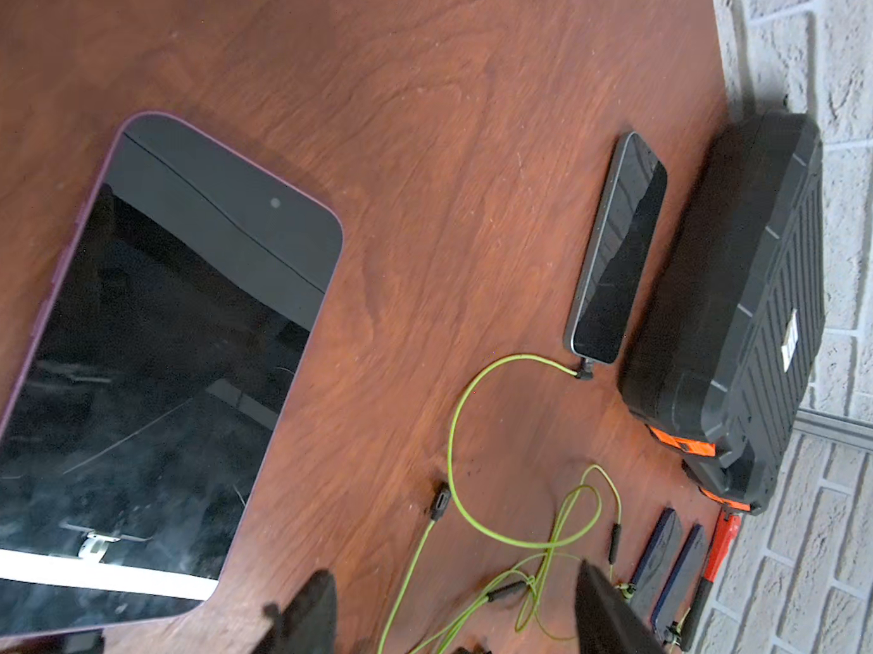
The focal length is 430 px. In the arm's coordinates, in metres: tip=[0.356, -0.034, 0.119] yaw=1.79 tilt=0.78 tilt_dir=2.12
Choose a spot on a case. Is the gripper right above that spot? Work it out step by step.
Case: at (727, 290)
Where the gripper would land: (281, 426)
Error right in the picture ~ 0.321 m
Error up in the picture ~ 0.026 m
Picture right, in the arm's axes = (cos(yaw), sin(yaw)) = (cos(1.79), sin(1.79)) = (-0.217, 0.976)
Picture up, in the arm's axes = (-sin(yaw), cos(yaw)) = (-0.976, -0.217)
Move = error right * picture right + error up * picture up = 0.321 * (-0.217, 0.976) + 0.026 * (-0.976, -0.217) = (-0.095, 0.308) m
Goal = tip + move = (0.356, -0.034) + (-0.095, 0.308) = (0.261, 0.274) m
Distance to move = sqrt((-0.095)**2 + 0.308**2) = 0.322 m
Lined up (within 0.02 m)? 0.322 >= 0.02, so no
